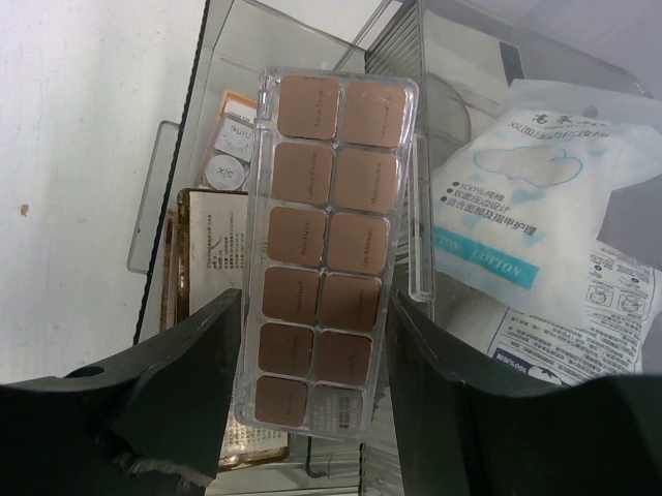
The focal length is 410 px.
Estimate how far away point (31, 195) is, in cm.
23.6
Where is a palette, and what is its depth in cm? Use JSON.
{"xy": [334, 131], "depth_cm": 12.7}
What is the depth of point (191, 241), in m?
0.18
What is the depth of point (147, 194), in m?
0.27
